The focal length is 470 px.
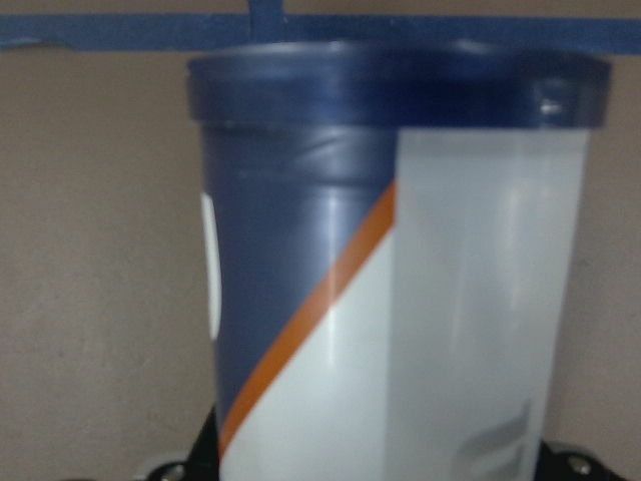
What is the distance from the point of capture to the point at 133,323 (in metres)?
0.152

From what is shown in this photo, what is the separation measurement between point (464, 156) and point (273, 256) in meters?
0.053

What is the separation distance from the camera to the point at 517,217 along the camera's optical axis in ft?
0.410

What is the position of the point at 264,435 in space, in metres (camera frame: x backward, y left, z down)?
(-0.120, 0.015, 0.050)

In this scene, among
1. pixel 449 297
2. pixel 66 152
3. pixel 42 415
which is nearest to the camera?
pixel 449 297

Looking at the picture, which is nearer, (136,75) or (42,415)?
(136,75)

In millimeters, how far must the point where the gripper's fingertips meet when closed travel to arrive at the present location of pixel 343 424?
49

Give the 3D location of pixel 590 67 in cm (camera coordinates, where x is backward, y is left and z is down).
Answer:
(-13.4, -7.8, -5.0)

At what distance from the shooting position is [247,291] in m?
0.124

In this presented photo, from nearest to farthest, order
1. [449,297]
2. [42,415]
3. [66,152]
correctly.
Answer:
[449,297] → [66,152] → [42,415]

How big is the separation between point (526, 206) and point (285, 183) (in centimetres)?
6.6

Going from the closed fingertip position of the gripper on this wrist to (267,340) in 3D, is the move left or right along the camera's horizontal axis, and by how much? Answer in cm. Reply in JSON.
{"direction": "left", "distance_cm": 2.6}

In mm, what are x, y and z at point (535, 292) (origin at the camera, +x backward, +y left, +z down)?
(-137, -63, 15)

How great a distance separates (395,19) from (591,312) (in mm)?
113

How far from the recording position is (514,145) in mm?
122

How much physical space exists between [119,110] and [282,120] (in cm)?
5.4

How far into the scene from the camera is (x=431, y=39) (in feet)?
0.429

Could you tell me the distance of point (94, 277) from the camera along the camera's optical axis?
0.148 meters

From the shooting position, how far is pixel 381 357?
0.114 metres

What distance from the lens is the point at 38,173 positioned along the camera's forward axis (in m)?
0.139

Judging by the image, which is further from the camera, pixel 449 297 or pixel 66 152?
pixel 66 152

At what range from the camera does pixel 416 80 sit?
0.114 metres

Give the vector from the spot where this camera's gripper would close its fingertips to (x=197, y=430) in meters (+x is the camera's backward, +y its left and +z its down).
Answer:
(-0.002, 0.056, 0.008)

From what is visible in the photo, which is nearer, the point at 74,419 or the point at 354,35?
the point at 354,35

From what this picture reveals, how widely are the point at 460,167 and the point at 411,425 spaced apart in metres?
0.065

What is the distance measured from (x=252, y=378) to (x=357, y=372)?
0.029 metres
